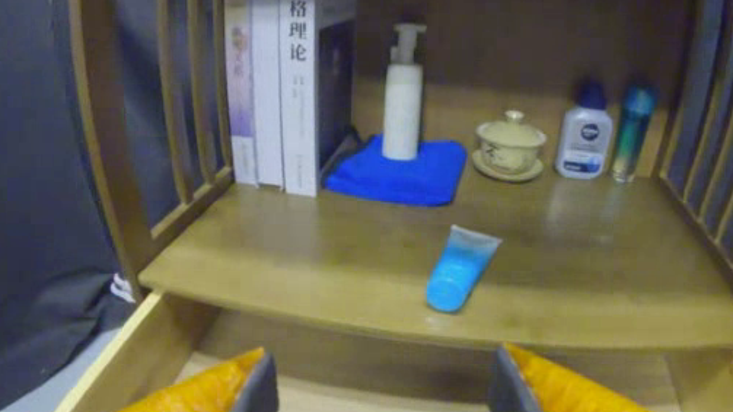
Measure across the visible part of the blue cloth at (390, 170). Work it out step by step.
True size ≈ 13.6 cm
Opposite edges: (336, 167), (461, 174)
Apparent size = sqrt((461 - 336)^2 + (174 - 167)^2) = 125 px
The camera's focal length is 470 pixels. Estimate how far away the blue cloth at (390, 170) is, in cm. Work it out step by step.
Distance = focal length * true size / apparent size = 470 * 13.6 / 125 = 51.1 cm
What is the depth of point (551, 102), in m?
0.547
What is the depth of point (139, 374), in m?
0.302
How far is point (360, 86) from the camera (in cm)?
58.4
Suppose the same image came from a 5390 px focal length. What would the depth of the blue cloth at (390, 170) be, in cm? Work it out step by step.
Distance = focal length * true size / apparent size = 5390 * 13.6 / 125 = 586.4 cm
